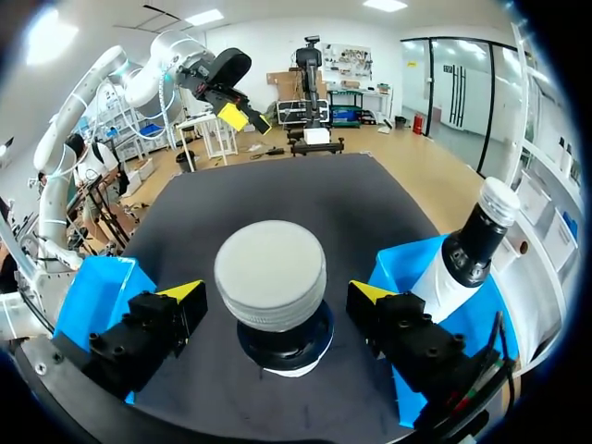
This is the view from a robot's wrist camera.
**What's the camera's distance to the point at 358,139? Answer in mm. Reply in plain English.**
The point at 358,139 has a depth from the camera of 2862 millimetres.

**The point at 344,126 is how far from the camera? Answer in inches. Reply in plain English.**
Looking through the camera, the point at 344,126 is about 133.4 inches away.

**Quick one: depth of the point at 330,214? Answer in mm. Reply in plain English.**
The distance from the camera to the point at 330,214 is 379 millimetres.

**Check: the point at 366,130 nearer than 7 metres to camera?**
Yes

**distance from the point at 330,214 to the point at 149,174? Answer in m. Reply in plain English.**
Taking depth into account, the point at 330,214 and the point at 149,174 are 3.223 metres apart.

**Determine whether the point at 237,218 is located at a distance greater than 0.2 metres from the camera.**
Yes

